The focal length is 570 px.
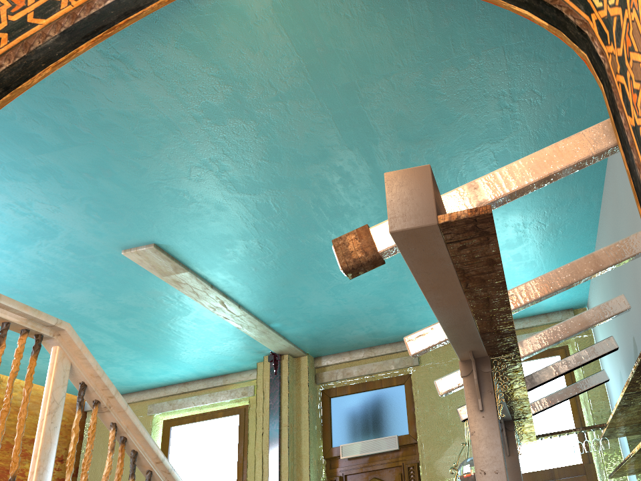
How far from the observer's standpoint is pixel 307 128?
4712 millimetres

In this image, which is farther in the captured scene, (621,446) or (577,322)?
(621,446)

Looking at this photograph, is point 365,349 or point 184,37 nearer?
point 184,37

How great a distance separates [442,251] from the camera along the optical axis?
2131 millimetres

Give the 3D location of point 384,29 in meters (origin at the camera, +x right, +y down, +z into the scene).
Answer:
(0.41, -1.39, 3.86)

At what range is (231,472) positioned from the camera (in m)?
9.33

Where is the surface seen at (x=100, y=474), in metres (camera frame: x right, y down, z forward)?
(-3.40, 3.81, 10.05)

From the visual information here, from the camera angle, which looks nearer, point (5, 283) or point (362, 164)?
point (362, 164)

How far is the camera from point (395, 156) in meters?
5.01

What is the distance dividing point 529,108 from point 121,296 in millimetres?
5044

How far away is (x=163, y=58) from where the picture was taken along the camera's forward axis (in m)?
4.15

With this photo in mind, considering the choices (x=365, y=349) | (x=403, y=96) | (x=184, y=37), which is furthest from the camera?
(x=365, y=349)

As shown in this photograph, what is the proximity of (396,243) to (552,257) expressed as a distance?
5.34 meters

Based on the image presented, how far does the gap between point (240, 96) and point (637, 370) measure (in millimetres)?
3428

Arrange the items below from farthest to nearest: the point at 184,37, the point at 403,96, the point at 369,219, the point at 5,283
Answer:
1. the point at 5,283
2. the point at 369,219
3. the point at 403,96
4. the point at 184,37

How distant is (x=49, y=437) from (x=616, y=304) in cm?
415

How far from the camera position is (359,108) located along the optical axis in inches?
177

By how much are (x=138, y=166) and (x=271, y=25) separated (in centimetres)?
184

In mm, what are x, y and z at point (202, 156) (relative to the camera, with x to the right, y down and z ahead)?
(-920, -664, 5021)

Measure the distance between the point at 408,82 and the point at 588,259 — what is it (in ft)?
6.18

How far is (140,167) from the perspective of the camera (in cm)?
515

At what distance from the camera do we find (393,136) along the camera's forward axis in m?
4.78

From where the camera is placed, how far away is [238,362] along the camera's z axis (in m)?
9.50
